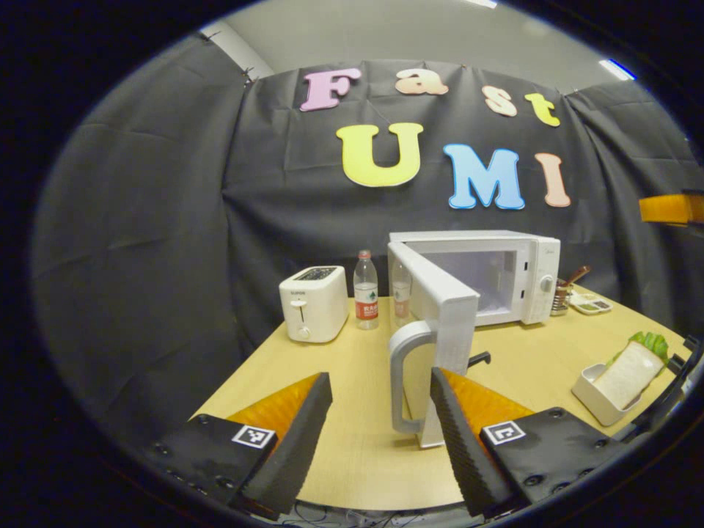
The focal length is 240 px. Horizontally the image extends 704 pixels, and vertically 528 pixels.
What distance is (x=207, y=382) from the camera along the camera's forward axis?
656mm

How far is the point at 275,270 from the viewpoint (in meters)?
0.971

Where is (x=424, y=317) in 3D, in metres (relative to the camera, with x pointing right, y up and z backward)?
(0.064, -0.055, -0.196)

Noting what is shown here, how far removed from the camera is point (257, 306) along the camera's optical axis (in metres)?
1.026

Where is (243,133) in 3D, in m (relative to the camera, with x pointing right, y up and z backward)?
(-0.540, 0.703, -0.868)

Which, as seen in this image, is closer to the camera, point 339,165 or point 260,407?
point 260,407

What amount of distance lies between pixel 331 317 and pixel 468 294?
1.578 feet

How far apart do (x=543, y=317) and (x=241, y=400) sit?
773 millimetres

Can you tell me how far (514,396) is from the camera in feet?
0.898

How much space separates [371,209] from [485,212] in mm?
464

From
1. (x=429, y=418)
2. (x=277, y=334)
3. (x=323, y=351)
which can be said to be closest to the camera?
(x=429, y=418)

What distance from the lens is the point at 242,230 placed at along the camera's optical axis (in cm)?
93.1

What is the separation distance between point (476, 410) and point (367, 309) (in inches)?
22.56

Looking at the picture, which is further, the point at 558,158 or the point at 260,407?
the point at 558,158

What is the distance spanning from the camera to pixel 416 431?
0.199 metres

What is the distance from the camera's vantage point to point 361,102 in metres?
0.827

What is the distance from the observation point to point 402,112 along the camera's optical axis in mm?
808
